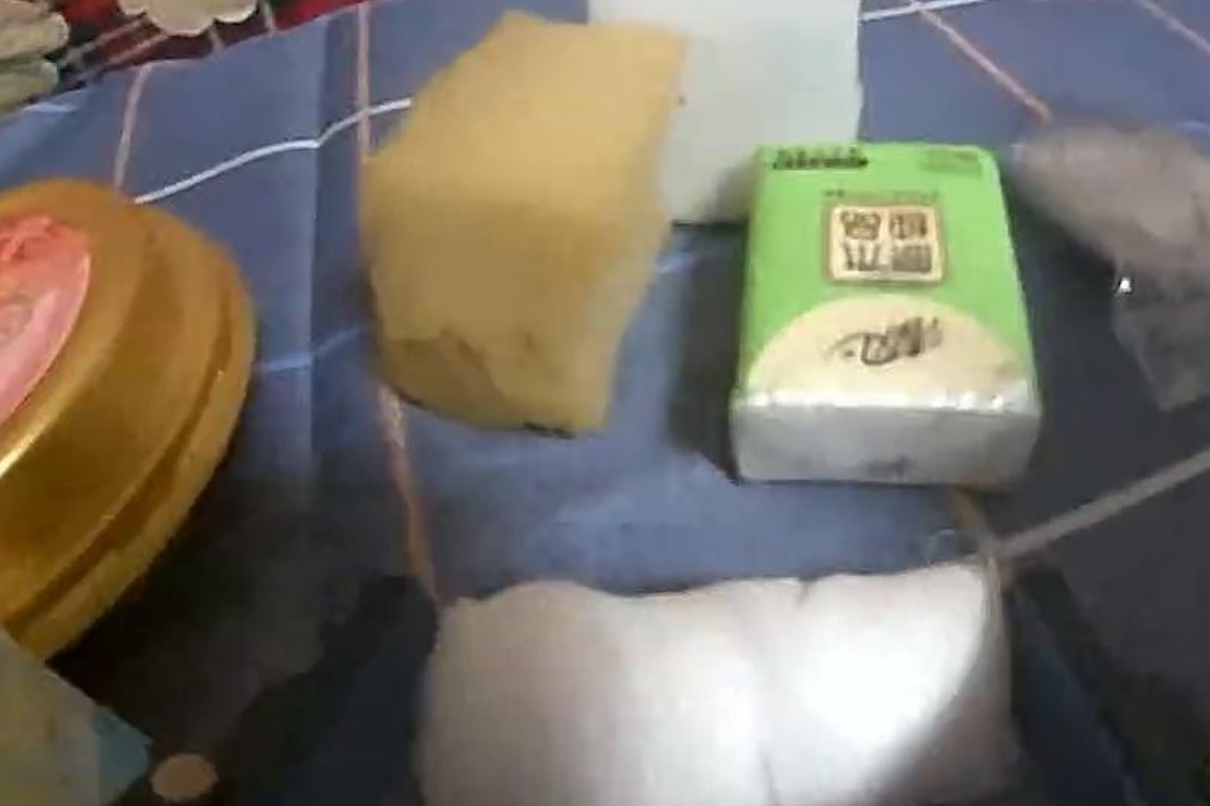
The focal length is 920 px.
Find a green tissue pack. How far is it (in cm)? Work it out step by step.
Location: (883, 307)
Opposite edges: (743, 308), (1028, 318)
Size in the image = √((1028 − 743)² + (318 − 308)²) = 285 px
Real size ≈ 4.9 cm
Distance from the camera = focal length × real size ÷ size in the image = 920 × 4.9 ÷ 285 = 15.8 cm
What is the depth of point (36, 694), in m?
0.10
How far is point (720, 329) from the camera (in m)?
0.19
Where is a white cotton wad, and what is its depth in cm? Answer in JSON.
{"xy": [726, 725], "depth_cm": 10.2}
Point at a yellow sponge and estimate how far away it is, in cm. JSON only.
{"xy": [516, 217], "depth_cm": 13.4}
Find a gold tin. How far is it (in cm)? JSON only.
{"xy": [8, 411], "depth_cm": 11.2}
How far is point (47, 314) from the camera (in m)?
0.13
